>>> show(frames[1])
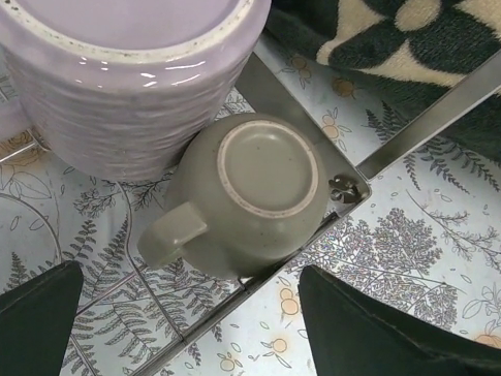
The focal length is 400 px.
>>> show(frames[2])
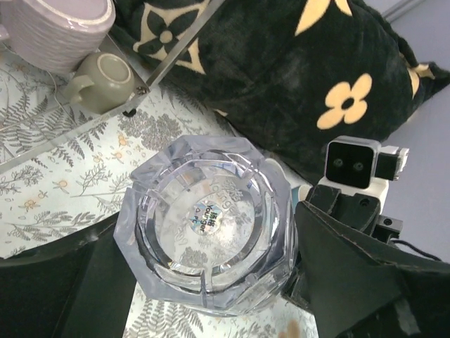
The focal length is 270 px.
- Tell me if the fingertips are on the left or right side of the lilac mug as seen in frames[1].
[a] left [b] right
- b
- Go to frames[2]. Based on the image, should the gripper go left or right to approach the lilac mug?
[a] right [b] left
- b
